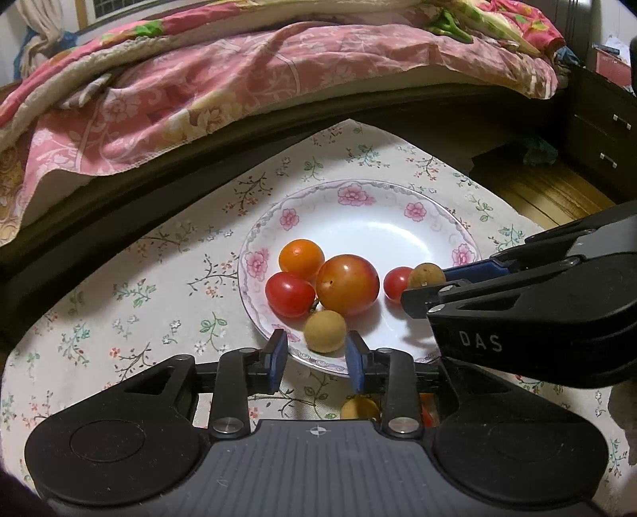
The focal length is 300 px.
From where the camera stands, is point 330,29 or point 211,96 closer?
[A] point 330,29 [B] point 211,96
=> B
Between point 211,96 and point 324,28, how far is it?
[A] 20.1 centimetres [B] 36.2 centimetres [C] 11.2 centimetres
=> A
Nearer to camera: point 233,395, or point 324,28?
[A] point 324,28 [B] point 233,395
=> B
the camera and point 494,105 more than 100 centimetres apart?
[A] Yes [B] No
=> B
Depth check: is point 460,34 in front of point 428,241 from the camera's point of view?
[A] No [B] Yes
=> A
